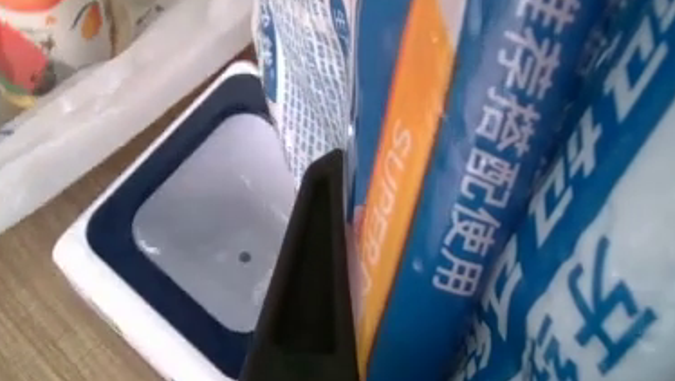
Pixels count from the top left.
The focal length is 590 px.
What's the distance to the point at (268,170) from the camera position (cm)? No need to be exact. Around 21 cm.
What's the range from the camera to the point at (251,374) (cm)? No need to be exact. Around 9 cm.
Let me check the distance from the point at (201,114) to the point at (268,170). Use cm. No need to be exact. Around 3 cm.
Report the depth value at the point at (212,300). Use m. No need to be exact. Around 0.20 m.
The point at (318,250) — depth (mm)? Around 102 mm.
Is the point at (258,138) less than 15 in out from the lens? Yep.
